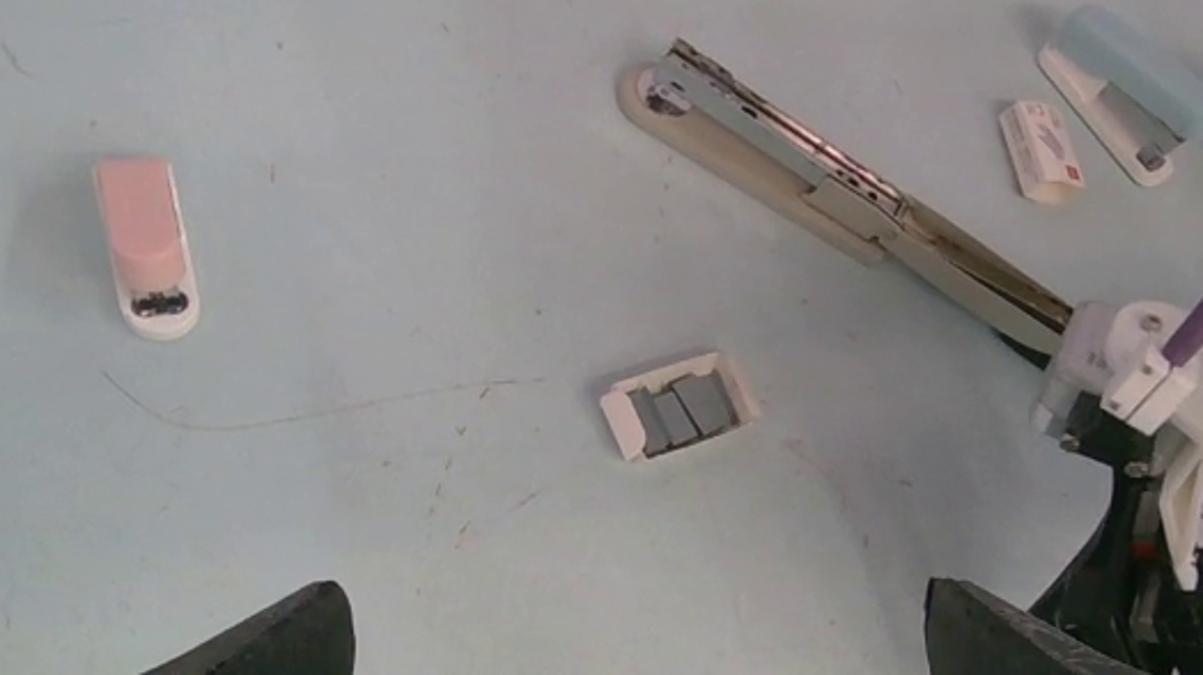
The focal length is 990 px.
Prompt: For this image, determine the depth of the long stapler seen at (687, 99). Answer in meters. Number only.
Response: 0.463

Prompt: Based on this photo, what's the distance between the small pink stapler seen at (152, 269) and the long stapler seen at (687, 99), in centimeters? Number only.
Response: 25.0

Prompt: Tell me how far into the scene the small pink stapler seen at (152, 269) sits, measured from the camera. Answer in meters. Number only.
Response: 0.339

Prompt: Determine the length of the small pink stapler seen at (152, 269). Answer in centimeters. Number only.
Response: 6.4

